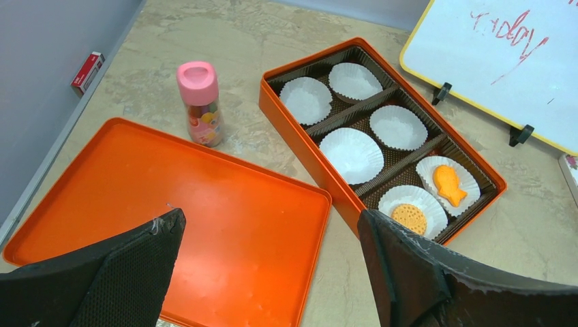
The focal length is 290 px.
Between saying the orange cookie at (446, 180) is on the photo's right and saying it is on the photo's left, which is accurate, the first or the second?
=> The first
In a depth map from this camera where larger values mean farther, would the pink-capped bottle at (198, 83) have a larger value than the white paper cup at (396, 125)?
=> No
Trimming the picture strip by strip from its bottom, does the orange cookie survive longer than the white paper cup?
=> No
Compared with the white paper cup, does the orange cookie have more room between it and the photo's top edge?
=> Yes
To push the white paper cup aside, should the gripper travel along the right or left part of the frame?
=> Right
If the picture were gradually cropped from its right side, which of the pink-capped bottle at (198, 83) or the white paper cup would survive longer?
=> The pink-capped bottle
